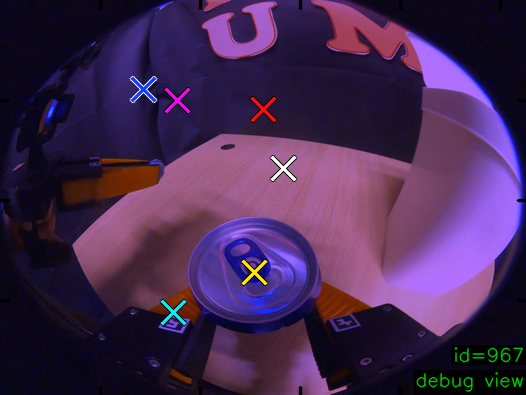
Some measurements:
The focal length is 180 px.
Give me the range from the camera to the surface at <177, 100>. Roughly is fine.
52 cm
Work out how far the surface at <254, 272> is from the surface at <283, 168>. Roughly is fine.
31 cm
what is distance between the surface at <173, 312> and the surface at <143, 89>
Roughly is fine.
85 cm
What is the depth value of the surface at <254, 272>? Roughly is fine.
8 cm
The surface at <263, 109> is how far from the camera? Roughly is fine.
48 cm
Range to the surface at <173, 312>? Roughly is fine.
7 cm
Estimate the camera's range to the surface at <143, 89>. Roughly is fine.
47 cm
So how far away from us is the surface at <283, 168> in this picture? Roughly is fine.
36 cm
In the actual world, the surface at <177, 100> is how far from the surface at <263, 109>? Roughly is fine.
35 cm
